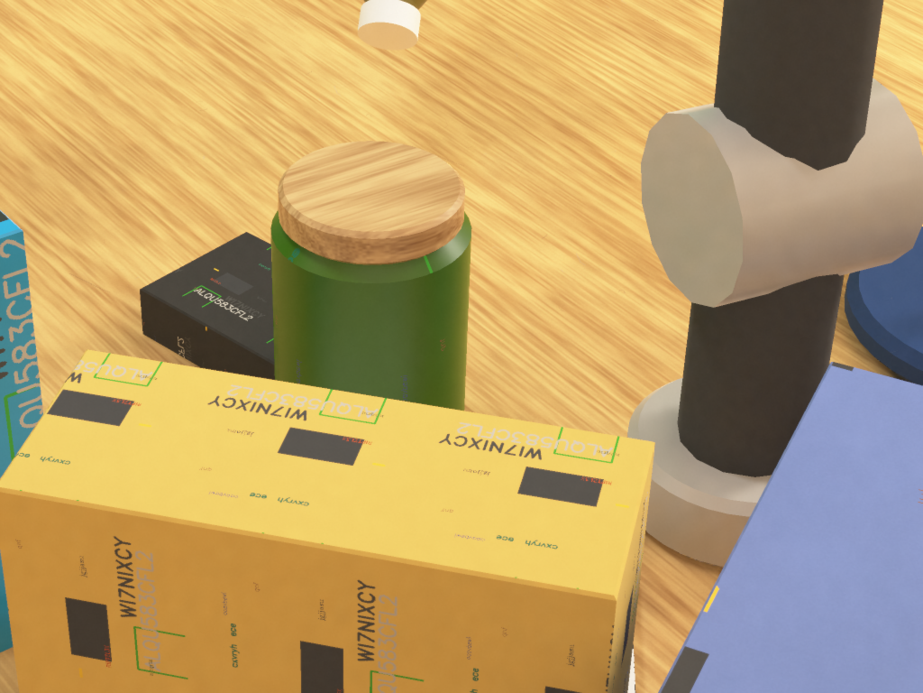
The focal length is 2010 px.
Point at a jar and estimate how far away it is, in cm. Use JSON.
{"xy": [372, 273], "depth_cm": 76.6}
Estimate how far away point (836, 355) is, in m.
0.928
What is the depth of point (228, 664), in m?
0.494
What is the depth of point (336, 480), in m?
0.485
